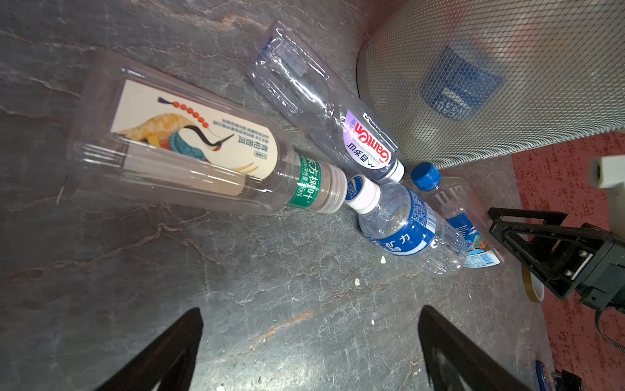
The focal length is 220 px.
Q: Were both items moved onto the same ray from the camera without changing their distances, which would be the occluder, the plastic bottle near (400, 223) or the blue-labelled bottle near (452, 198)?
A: The plastic bottle
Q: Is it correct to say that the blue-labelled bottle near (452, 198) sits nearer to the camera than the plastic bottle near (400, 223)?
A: No
